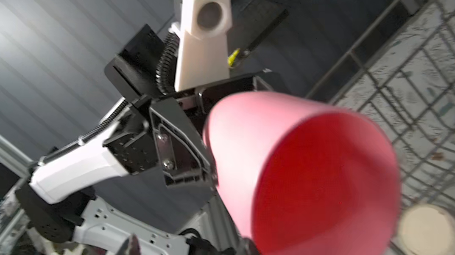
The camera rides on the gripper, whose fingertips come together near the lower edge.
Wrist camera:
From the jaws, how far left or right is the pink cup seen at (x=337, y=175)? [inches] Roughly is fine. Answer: right: 3
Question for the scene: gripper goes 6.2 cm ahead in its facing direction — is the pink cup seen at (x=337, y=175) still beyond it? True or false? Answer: false
